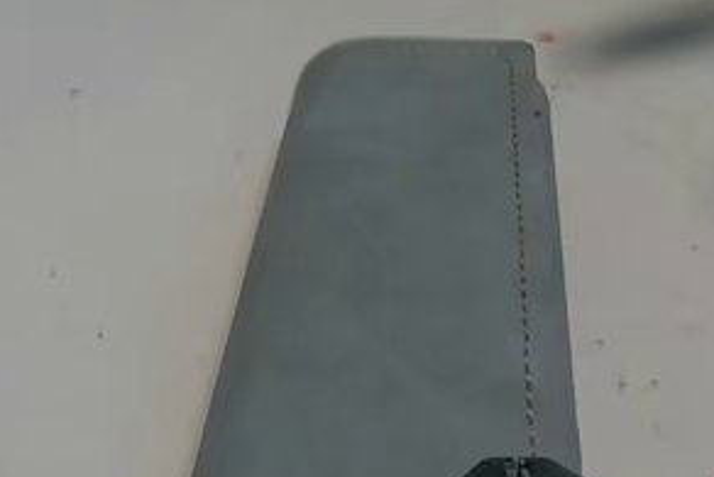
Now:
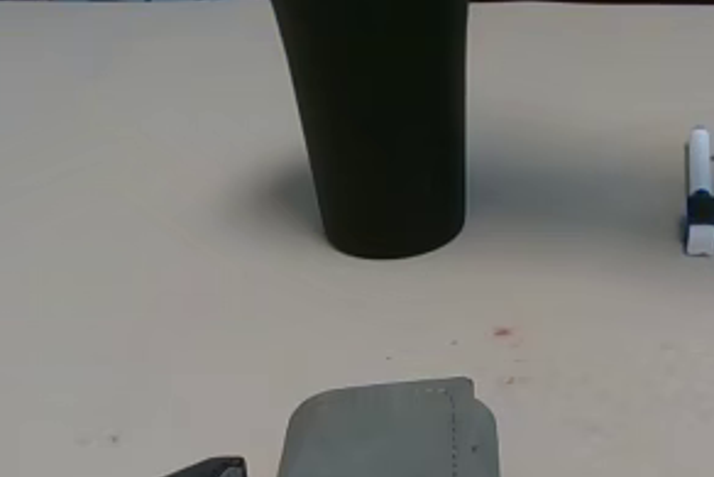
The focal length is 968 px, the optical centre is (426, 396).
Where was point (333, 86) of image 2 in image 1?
out of view
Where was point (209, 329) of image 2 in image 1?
out of view
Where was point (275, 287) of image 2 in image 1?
out of view
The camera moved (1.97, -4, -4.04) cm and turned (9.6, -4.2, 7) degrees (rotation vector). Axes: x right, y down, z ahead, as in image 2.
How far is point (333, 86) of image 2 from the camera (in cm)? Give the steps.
Match in image 1: out of view, so can't triangulate
Depth ≈ 34.0 cm
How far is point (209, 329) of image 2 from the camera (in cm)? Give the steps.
Match in image 1: out of view, so can't triangulate
Depth ≈ 35.2 cm
